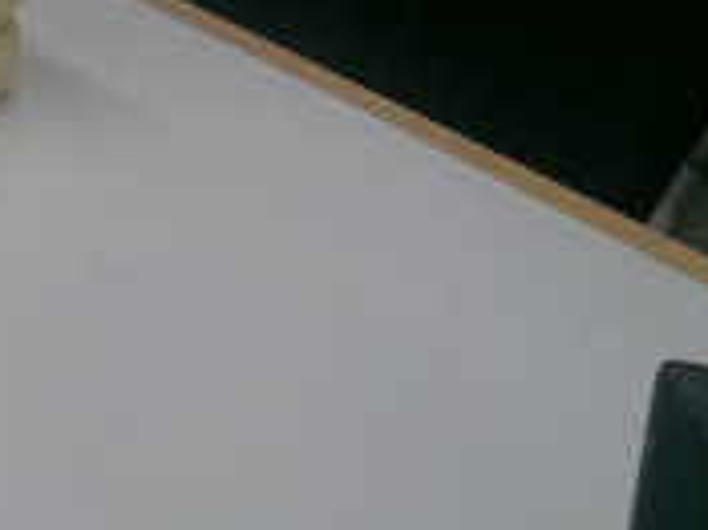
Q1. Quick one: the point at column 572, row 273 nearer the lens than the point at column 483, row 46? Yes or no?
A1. yes

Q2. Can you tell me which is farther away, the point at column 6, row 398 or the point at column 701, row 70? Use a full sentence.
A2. Looking at the point at column 6, row 398 and the point at column 701, row 70, the one further back is the point at column 701, row 70.

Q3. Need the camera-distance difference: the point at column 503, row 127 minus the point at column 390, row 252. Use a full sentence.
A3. The point at column 503, row 127 is more remote from the camera than the point at column 390, row 252 by 137.5 cm.

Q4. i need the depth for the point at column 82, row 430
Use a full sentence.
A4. The photo places the point at column 82, row 430 at a depth of 21.6 cm.

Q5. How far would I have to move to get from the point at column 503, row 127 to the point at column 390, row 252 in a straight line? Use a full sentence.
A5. Between the point at column 503, row 127 and the point at column 390, row 252, the distance is 141.9 cm.

